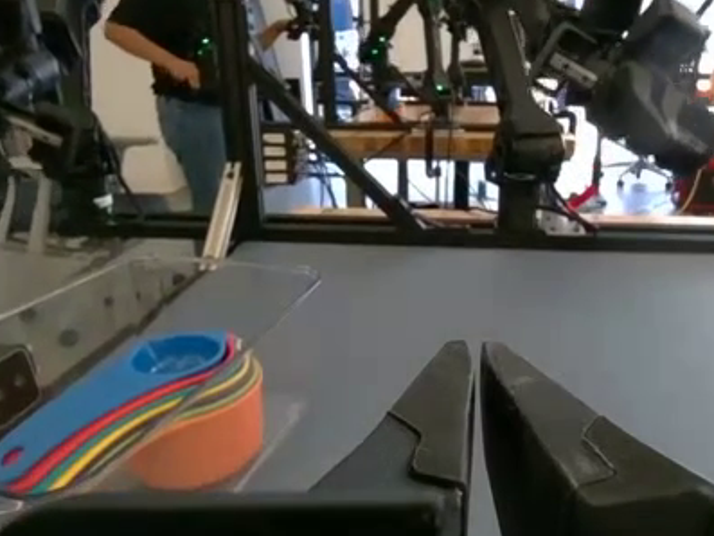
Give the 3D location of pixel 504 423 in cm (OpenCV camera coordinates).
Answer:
(2.1, 2.2, 8.1)

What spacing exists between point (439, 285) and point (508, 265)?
10.2 cm

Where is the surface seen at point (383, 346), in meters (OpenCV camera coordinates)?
(0.024, 0.064, 0.480)

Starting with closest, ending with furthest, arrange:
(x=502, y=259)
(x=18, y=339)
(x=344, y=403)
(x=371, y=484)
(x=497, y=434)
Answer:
(x=371, y=484)
(x=497, y=434)
(x=344, y=403)
(x=18, y=339)
(x=502, y=259)

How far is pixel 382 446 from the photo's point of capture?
0.069 m

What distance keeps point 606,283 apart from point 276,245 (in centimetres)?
41.4

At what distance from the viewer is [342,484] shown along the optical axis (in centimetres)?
6.1

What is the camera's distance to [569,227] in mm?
737

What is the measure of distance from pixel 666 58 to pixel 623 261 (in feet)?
0.899

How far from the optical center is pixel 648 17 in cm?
45.4

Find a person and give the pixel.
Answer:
[182,35]

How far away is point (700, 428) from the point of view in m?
0.347

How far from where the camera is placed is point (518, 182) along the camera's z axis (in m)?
0.724

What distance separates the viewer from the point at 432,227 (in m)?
0.773

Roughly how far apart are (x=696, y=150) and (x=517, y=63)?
0.946ft

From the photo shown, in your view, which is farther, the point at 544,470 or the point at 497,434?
the point at 497,434

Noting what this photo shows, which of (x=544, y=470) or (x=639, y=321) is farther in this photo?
(x=639, y=321)

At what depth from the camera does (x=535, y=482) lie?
6.7 cm
